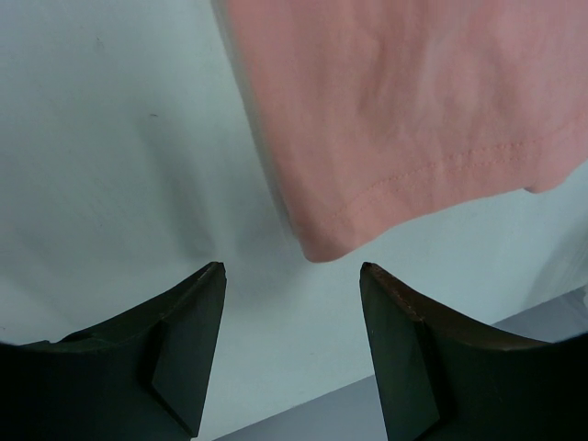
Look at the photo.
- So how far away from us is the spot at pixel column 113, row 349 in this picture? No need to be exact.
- Around 6 cm.
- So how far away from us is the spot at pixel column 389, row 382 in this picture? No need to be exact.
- Around 10 cm.
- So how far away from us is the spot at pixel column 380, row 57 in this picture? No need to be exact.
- Around 11 cm.
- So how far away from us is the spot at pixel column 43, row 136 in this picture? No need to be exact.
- Around 10 cm.
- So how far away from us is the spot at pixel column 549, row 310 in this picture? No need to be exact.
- Around 41 cm.
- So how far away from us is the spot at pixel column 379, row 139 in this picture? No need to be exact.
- Around 14 cm.
